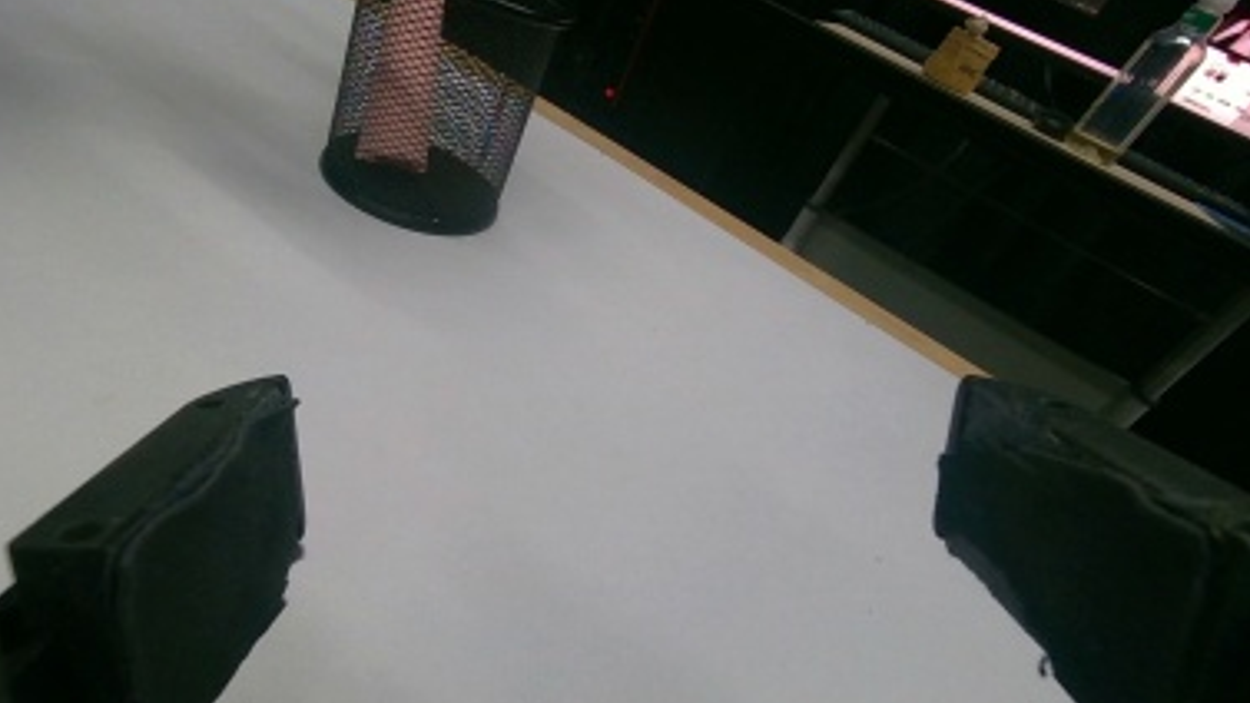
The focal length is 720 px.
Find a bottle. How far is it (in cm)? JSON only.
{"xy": [1168, 58], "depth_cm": 102.5}
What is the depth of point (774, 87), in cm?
161.0
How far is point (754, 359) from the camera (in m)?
0.332
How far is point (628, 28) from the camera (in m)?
1.760
